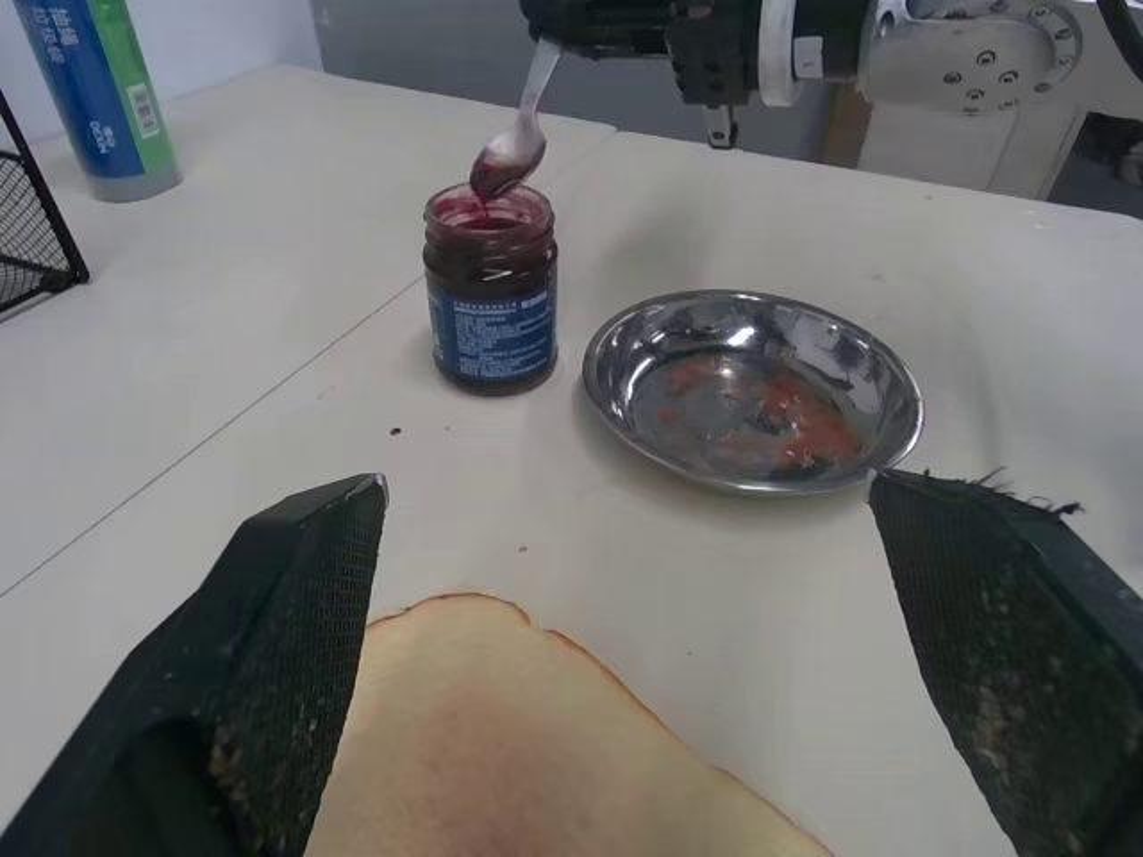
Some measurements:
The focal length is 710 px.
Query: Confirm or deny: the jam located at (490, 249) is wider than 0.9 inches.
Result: Yes
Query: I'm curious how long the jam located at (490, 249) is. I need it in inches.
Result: Approx. 3.2 inches
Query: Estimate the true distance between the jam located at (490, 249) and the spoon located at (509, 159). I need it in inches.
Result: Approx. 1.6 inches
